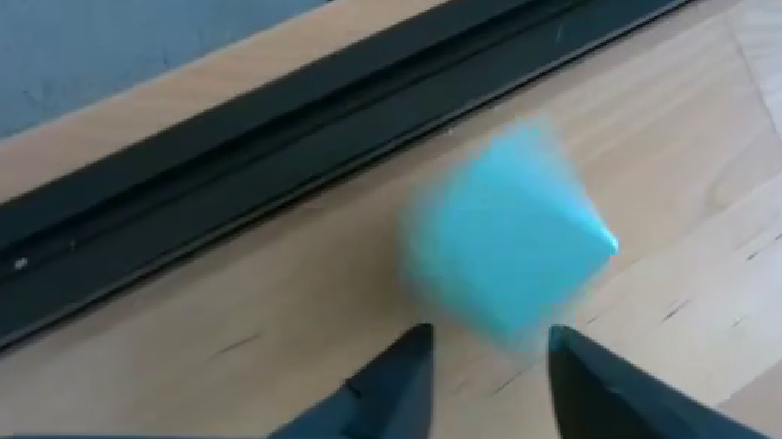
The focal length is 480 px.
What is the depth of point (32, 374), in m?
0.094
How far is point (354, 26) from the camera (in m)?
0.104
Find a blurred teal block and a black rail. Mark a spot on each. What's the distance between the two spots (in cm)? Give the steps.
Blurred teal block: at (511, 248), depth ≈ 9.6 cm
Black rail: at (264, 157), depth ≈ 9.4 cm
Offset across the image ≈ 5.1 cm
Depth offset = 9.6 - 9.4 = 0.2 cm
Straight-line distance = sqrt(offset across the image^2 + depth offset^2) = sqrt(5.1^2 + 0.2^2) = 5.1 cm
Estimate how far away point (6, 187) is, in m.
0.088
